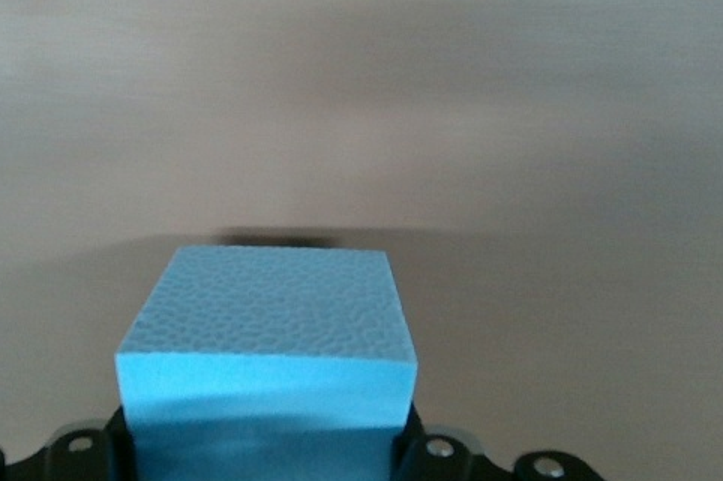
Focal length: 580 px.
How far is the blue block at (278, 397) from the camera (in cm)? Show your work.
Physical size ~ 5.9 cm
Edges: (122, 397), (411, 397)
Apparent size = 411 - 122 = 289 px
Depth = focal length * physical size / apparent size = 580 * 5.9 / 289 = 11.8 cm
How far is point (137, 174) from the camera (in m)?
0.172
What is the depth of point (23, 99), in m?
0.166
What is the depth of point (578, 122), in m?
0.170
